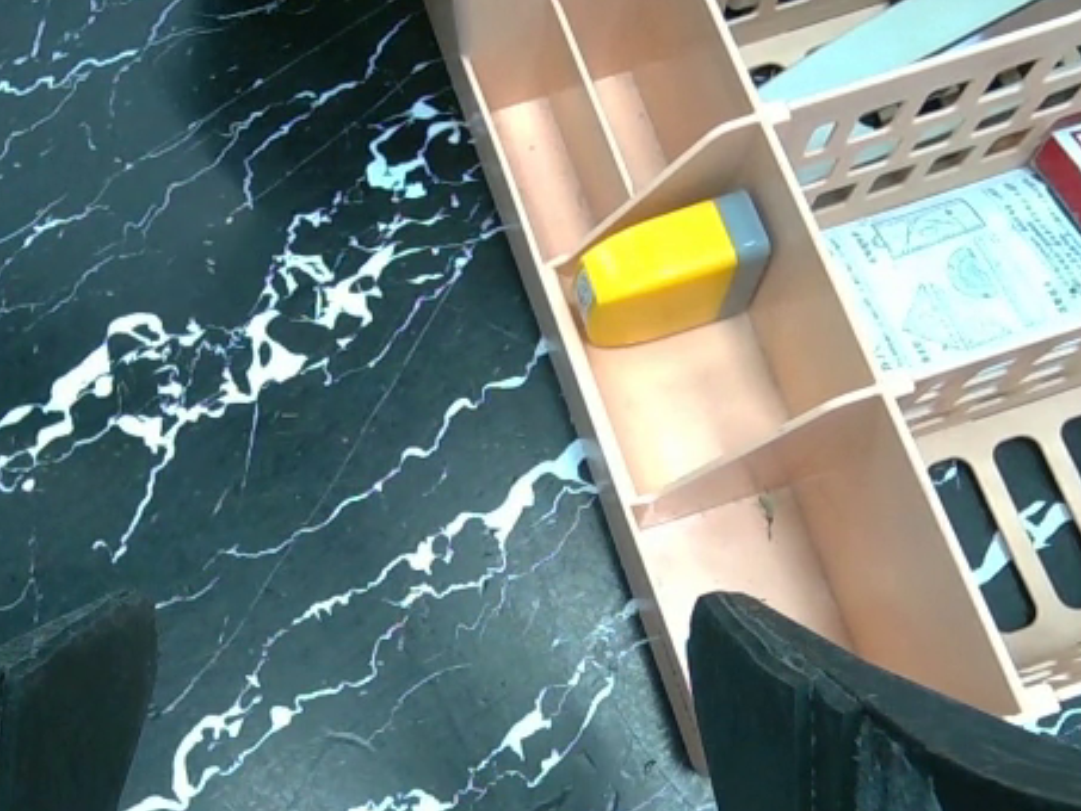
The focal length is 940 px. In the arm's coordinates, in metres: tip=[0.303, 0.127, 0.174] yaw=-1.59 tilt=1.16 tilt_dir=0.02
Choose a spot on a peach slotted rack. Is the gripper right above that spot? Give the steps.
Peach slotted rack: at (760, 399)
Spot straight below the gripper: (476, 690)
Offset right in the picture ≈ 0.090 m
Offset up in the picture ≈ 0.086 m
Picture right, in the arm's axes = (cos(yaw), sin(yaw)) = (cos(-1.59), sin(-1.59)) = (-0.019, -1.000)
Picture up, in the arm's axes = (-sin(yaw), cos(yaw)) = (1.000, -0.019)
Move = offset right * picture right + offset up * picture up = 0.090 * (-0.019, -1.000) + 0.086 * (1.000, -0.019) = (0.084, -0.092) m
Target = tip + move = (0.303, 0.127) + (0.084, -0.092) = (0.387, 0.035) m
Distance to move = sqrt(0.084^2 + (-0.092)^2) = 0.125 m
Lined up (within 0.02 m)? 0.125 >= 0.02, so no
